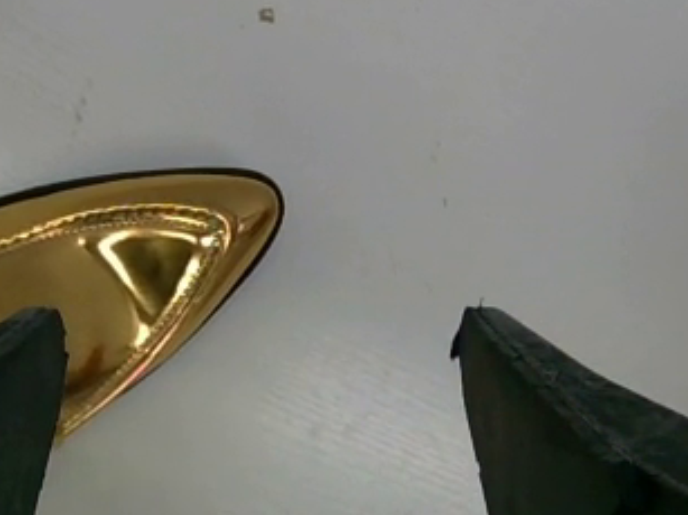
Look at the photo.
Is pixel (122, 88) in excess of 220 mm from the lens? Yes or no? Yes
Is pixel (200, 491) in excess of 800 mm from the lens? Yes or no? No
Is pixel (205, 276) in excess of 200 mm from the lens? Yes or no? Yes
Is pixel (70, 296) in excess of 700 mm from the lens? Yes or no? No
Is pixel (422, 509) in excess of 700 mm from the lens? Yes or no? No
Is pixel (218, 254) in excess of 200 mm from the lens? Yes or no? Yes
